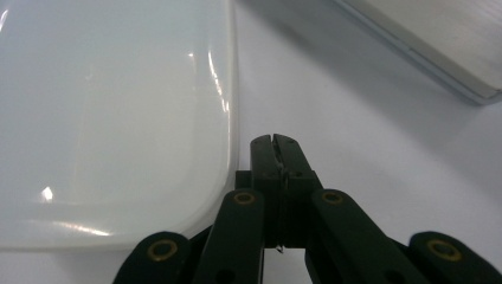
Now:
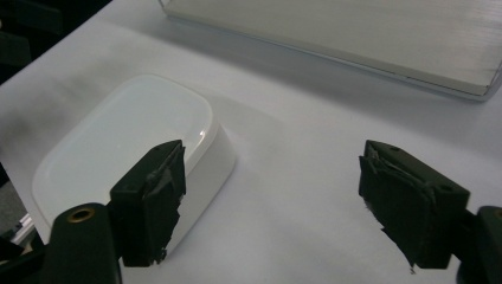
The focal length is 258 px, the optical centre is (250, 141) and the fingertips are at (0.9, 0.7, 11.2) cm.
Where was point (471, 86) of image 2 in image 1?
[480, 84]
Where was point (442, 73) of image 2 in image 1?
[454, 57]
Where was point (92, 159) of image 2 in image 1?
out of view
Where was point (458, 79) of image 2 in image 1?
[470, 71]
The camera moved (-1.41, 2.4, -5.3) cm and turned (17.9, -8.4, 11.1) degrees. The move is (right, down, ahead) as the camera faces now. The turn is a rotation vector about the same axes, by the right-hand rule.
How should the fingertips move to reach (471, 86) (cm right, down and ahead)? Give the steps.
Same point in image 1: (480, 84)
Lens distortion: small
With the camera's turn undone = (480, 84) rotated by (-17.9, 8.4, -11.1) degrees = (534, 111)
Parallax in x = 534 - 471 = 63 px
Pixels from centre = 534 - 250 = 284 px
Depth = (focal length * move right - pixels from centre * move ahead) / parallax = (258 * (-1.41) - 284 * (-5.3)) / 63 = (-363.78 - (-1505.2)) / 63 = 1141.42 / 63 = 18.1 cm
Right of the camera: about 15.7 cm
Down from the camera: about -3.9 cm
From the fingertips = (right, down, depth) - fingertips = (15.7, -3.9, 18.1) - (0.9, 0.7, 11.2) = (14.8, -4.6, 6.9) cm
Between the fingers? no
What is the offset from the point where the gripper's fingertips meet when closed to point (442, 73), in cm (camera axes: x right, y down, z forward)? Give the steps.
Same point in image 1: (454, 57)
Lens distortion: small
With the camera's turn undone = (454, 57) rotated by (-17.9, 8.4, -11.1) degrees = (489, 92)
Parallax in x = 489 - 442 = 47 px
Pixels from centre = 489 - 250 = 239 px
Depth = (focal length * move right - pixels from centre * move ahead) / parallax = (258 * (-1.41) - 239 * (-5.3)) / 47 = (-363.78 - (-1266.7)) / 47 = 902.92 / 47 = 19.2 cm
Right of the camera = (x - centre x) * depth / focal length = (442 - 250) * 19.2 / 258 = 14.3 cm
Down from the camera = (y - centre y) * depth / focal length = (73 - 141) * 19.2 / 258 = -5.1 cm
From the fingertips = (right, down, depth) - fingertips = (14.3, -5.1, 19.2) - (0.9, 0.7, 11.2) = (13.4, -5.8, 8.0) cm
Between the fingers? no
